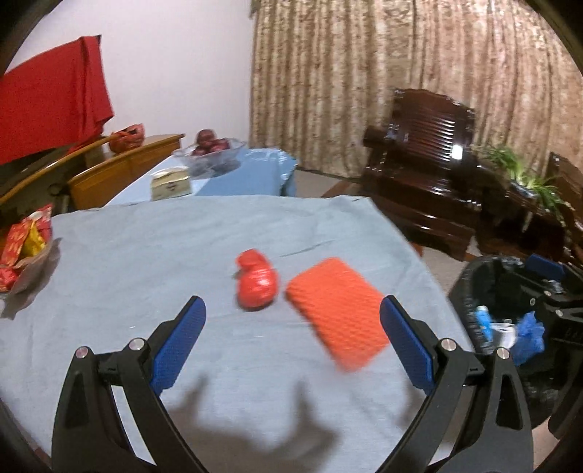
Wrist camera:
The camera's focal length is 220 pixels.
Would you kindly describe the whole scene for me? A gripper with black and blue fingers is reaching over a table with a pale cover, on which lie a small rounded red-orange object and a piece of orange fabric. Behind it are a smaller table with a blue cover, a dark wooden chair and patterned curtains. A black container with some blue items inside stands on the right.
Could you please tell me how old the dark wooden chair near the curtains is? I'm sorry, but I can't tell the chair's age from a photo.
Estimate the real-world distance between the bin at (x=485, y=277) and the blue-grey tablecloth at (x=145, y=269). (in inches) 24.3 inches.
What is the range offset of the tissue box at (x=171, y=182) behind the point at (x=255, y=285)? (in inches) 10.2 inches.
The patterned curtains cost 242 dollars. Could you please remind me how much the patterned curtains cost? 242 dollars
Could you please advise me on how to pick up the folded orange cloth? Please pinch a raised fold or an edge gently and lift it slowly, as the cloth is soft and may unfold.
